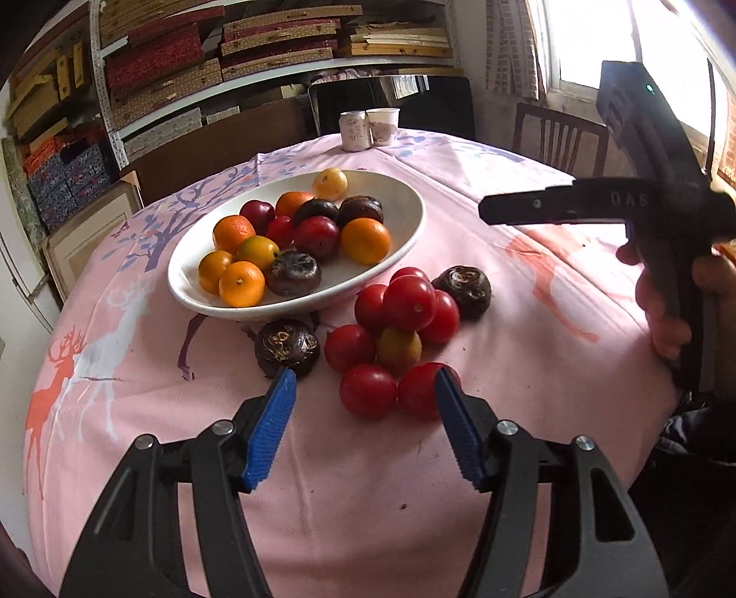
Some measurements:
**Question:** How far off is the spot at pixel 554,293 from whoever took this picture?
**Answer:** 0.185 metres

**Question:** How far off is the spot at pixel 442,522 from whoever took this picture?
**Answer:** 0.091 metres

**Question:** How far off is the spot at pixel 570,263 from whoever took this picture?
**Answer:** 0.208 metres

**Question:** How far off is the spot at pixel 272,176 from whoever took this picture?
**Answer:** 0.495 metres

